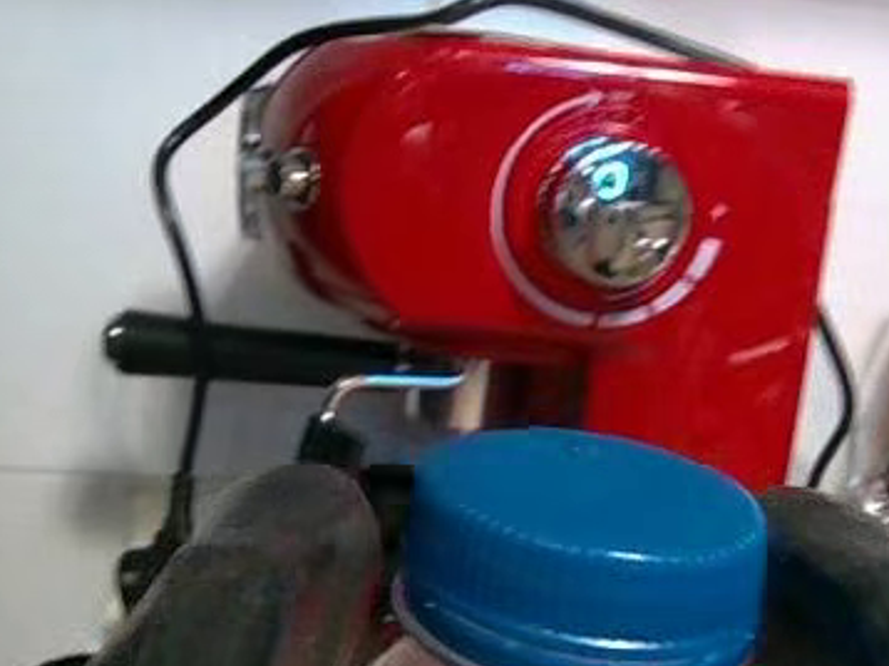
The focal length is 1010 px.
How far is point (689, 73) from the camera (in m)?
0.32
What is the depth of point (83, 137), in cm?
51.6
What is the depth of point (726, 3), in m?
0.53
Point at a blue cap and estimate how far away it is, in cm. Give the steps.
Position in the image: (584, 567)
Endpoints: (405, 537), (760, 599)
Size in the image = √((760 - 405)² + (599 - 537)²) = 360 px
Physical size ≈ 3.0 cm
Distance from the camera = focal length · physical size / size in the image = 1010 · 3.0 / 360 = 8.4 cm
